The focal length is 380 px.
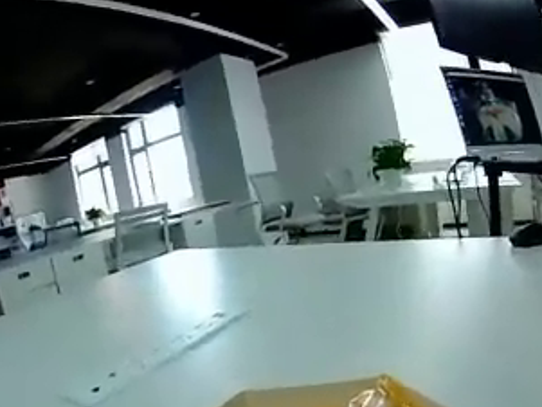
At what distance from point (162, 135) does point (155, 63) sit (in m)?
1.445

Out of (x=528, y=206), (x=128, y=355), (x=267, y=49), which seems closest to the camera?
(x=128, y=355)

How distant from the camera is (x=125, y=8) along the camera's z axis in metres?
2.758

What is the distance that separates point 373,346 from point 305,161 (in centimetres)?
455.1

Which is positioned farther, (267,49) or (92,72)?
(267,49)

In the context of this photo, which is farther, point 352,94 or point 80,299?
point 352,94

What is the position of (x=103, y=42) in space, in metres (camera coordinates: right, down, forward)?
(-1.618, -1.720, 3.383)

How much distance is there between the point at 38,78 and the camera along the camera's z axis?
139.10 inches

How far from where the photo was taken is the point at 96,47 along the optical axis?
344.8 cm

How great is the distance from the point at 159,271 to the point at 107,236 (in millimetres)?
1801

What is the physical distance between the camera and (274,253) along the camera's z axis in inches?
37.67

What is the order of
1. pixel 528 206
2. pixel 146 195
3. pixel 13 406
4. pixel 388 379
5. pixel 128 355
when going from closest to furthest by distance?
pixel 388 379 → pixel 13 406 → pixel 128 355 → pixel 528 206 → pixel 146 195

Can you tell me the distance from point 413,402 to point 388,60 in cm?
476.2

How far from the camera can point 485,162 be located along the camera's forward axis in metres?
0.803

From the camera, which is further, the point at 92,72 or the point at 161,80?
the point at 161,80

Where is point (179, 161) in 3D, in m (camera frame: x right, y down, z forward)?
(-1.328, -0.640, 5.459)

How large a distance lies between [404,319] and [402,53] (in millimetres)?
4572

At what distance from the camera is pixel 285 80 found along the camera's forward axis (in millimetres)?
4935

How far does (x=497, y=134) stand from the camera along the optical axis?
34.39 inches

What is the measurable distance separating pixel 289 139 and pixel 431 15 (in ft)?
13.850

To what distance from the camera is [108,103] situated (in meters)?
5.072

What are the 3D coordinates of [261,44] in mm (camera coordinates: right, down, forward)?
(-52, -1964, 4391)

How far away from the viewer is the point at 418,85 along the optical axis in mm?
4196
